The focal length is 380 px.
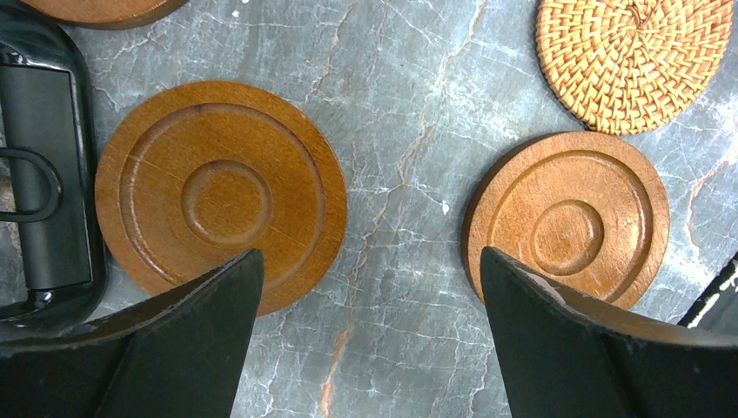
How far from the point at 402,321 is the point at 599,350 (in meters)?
0.138

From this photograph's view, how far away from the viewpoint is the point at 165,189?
0.545 feet

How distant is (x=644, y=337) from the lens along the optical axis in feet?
0.206

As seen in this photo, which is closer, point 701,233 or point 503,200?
point 503,200

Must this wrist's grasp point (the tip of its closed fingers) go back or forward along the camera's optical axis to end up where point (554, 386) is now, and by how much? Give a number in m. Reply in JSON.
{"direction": "back", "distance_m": 0.062}

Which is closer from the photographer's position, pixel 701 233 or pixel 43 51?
pixel 43 51

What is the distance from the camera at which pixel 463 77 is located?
17.9 cm

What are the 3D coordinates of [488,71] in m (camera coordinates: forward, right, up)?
(0.180, 0.055, 0.066)

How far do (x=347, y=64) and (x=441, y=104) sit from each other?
48 millimetres

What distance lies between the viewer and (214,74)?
0.167 meters

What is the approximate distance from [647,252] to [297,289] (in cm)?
18.2

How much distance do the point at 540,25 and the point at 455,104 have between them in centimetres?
5.2

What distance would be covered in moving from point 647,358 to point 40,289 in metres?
0.206

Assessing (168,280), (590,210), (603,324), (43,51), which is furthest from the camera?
(590,210)

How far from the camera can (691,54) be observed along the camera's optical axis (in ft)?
0.599

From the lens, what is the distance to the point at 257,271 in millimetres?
141

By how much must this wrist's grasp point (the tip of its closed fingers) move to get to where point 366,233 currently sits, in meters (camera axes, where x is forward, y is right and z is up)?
(0.040, -0.002, 0.007)

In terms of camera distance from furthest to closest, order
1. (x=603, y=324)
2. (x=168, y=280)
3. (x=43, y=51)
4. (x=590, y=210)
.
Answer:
1. (x=590, y=210)
2. (x=168, y=280)
3. (x=43, y=51)
4. (x=603, y=324)

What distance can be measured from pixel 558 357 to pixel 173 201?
160mm

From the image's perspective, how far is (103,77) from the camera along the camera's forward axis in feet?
0.533

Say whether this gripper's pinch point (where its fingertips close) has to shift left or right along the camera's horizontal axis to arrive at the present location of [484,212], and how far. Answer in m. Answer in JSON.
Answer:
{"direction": "right", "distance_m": 0.055}

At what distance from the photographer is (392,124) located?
18.0cm

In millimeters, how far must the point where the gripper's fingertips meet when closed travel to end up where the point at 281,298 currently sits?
57

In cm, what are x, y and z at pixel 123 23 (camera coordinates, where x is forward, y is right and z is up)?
(15.3, -10.4, 7.7)

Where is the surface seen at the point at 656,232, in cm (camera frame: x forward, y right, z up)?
(19.4, 14.7, -1.1)

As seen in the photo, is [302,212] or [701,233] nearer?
[302,212]

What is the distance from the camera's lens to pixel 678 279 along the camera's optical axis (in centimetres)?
21.5
